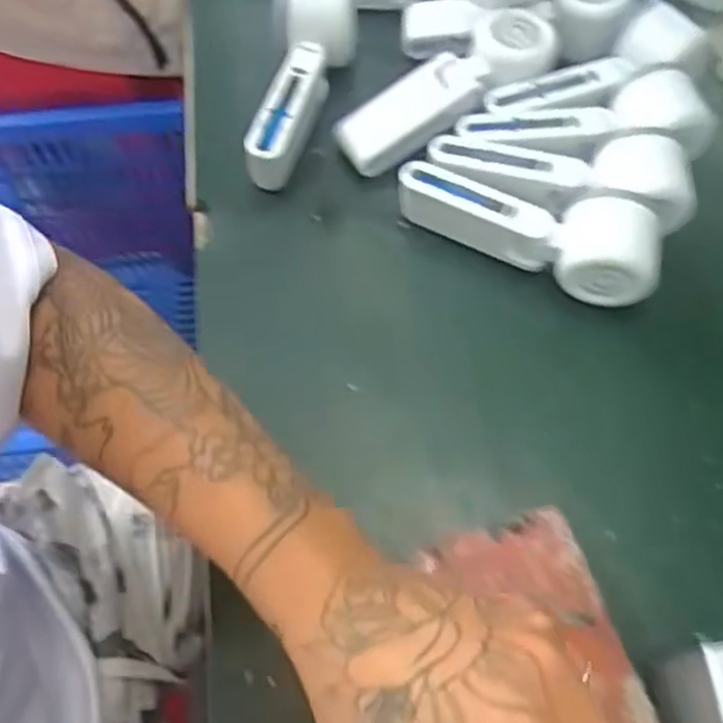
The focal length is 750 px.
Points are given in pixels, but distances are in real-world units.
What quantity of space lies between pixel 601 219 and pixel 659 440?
0.138 metres

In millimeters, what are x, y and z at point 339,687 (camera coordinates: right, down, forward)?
(-8, 116, 268)

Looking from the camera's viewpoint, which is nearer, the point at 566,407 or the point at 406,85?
the point at 566,407

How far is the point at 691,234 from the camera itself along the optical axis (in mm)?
490

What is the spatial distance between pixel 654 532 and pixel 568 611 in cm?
9.4

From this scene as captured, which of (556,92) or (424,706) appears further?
(556,92)

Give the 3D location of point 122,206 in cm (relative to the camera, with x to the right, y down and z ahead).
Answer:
(-35.1, -22.8, 110.2)

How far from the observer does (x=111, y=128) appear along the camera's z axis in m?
1.013

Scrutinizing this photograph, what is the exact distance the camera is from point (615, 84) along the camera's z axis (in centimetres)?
51.4

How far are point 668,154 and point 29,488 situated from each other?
0.495 metres

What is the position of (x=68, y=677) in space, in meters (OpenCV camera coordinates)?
(-0.185, 0.200, 0.475)

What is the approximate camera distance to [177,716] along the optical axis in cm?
60.4

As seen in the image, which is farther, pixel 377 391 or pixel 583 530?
pixel 377 391

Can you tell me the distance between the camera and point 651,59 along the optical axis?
531 mm

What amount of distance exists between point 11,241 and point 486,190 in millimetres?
285

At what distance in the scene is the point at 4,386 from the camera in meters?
0.319

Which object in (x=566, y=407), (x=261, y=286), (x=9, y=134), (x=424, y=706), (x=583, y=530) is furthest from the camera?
(x=9, y=134)

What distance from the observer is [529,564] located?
37.4cm

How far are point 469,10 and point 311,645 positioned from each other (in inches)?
18.14

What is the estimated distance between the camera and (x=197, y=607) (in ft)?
1.957

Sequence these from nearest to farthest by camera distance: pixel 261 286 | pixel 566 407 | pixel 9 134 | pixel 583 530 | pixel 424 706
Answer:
1. pixel 424 706
2. pixel 583 530
3. pixel 566 407
4. pixel 261 286
5. pixel 9 134

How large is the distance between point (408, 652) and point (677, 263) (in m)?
0.336

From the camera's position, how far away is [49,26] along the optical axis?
92.3cm
